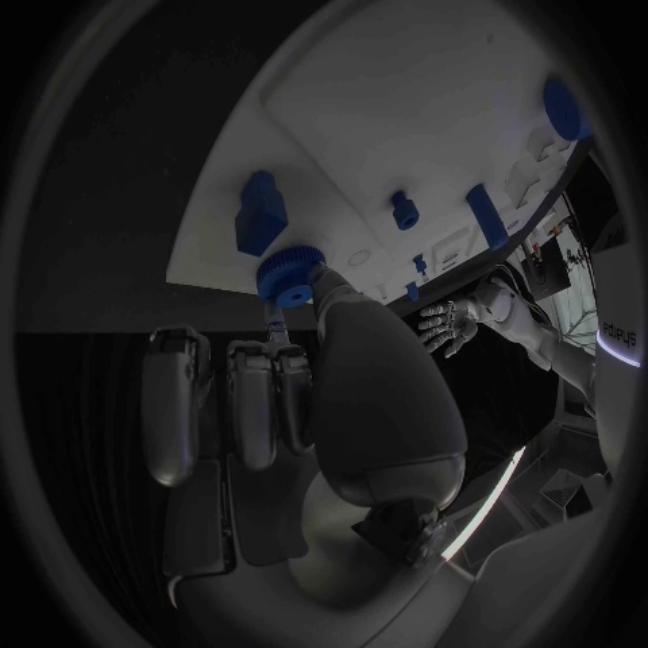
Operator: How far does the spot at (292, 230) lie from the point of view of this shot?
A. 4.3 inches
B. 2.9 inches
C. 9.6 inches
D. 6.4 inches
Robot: A
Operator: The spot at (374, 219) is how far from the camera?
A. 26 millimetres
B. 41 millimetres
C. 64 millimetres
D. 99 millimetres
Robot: D
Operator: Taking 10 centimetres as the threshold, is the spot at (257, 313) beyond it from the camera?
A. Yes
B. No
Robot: A
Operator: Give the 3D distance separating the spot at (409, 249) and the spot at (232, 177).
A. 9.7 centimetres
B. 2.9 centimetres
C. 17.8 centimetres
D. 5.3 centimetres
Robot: C
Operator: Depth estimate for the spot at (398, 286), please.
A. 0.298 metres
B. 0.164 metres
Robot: A
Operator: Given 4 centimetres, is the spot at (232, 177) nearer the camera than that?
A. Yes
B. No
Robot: B
